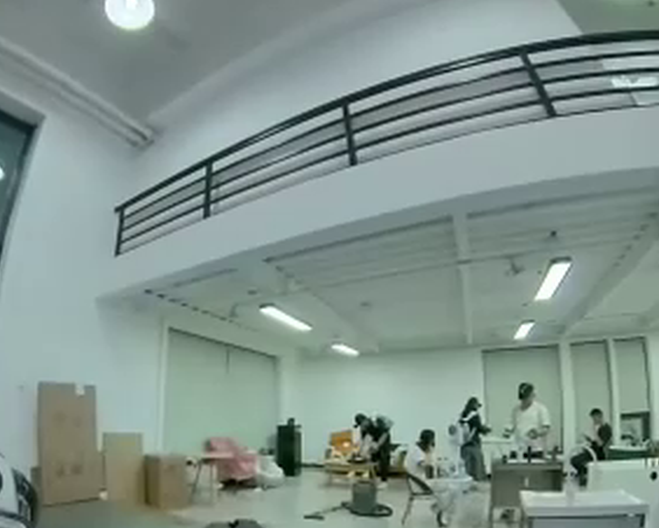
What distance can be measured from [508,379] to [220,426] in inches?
200.13

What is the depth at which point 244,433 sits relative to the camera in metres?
5.76

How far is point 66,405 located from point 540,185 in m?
4.44

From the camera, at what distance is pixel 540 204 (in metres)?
2.91

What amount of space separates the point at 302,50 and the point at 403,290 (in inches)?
120.31

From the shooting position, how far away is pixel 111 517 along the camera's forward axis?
223.1 cm

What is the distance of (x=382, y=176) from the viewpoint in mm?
2684

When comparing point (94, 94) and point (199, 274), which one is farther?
point (94, 94)

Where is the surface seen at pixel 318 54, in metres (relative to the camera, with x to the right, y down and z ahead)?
(-0.024, -2.289, 3.835)

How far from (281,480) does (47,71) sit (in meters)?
7.01

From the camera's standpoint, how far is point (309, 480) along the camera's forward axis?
585.2 cm

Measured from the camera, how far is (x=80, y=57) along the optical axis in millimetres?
3647

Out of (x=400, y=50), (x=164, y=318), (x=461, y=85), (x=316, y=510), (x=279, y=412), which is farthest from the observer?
(x=279, y=412)

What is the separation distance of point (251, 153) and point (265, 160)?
23.9 cm

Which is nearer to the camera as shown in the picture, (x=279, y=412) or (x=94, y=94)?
(x=94, y=94)

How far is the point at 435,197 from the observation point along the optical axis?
2.49 metres

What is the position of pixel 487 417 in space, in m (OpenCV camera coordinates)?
(2.927, 2.554, 5.965)

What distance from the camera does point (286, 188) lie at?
2.98m

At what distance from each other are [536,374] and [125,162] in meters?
7.33

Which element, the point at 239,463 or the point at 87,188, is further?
the point at 239,463

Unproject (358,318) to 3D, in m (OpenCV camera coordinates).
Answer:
(0.468, 0.834, 5.576)

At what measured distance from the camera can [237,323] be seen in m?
5.79

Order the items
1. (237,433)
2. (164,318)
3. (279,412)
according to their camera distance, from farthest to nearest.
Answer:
(279,412) > (237,433) > (164,318)
